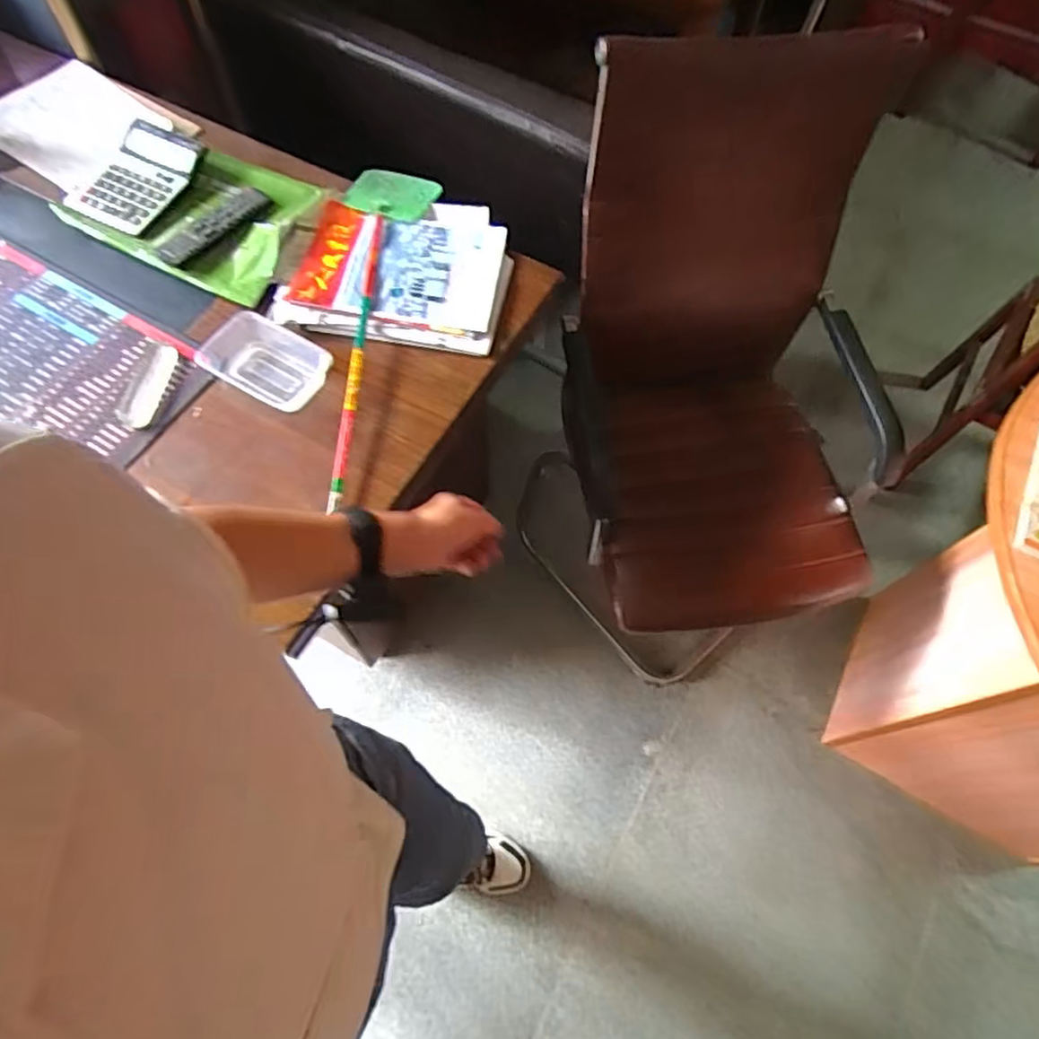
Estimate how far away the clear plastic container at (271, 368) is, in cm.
92.4
